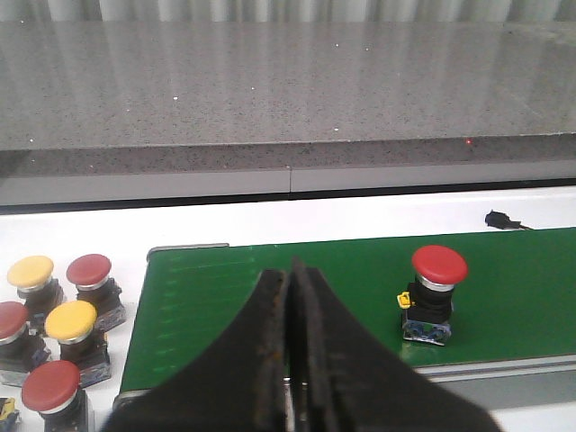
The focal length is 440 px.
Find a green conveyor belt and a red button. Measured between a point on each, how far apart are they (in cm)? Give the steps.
Green conveyor belt: pixel (515, 301), depth ≈ 39.0 cm
Red button: pixel (441, 265), depth ≈ 33.0 cm
Offset in the image plane ≈ 9.4 cm
Depth offset = 39.0 - 33.0 = 6.0 cm
Total distance = √(offset in the image plane² + depth offset²) = √(9.4² + 6.0²) = 11.2 cm
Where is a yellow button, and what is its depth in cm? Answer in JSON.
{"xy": [31, 272], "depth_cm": 40.3}
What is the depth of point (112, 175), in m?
0.58
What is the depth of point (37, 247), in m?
0.54
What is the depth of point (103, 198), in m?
0.61
